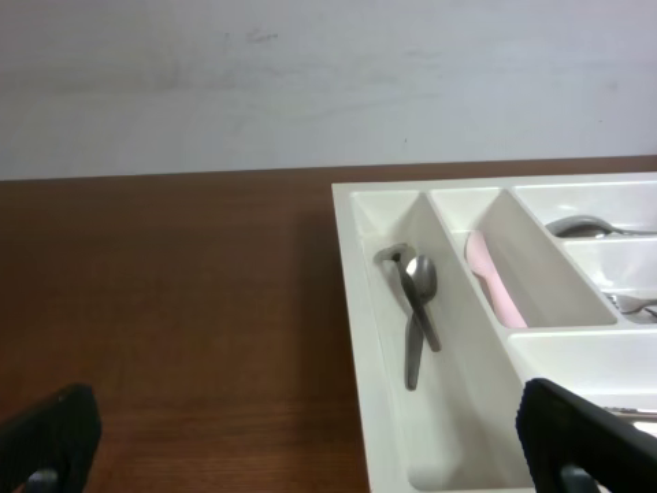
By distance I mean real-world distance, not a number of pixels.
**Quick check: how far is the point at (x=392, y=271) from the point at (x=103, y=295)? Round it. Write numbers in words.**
twenty-six centimetres

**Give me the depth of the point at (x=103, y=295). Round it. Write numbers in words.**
thirty-nine centimetres

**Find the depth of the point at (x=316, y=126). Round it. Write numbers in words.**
fifty-nine centimetres

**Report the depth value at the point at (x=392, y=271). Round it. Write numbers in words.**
forty-one centimetres

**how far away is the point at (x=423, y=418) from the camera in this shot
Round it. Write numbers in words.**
twenty-eight centimetres

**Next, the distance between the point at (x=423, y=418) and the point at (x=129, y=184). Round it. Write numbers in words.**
forty-nine centimetres

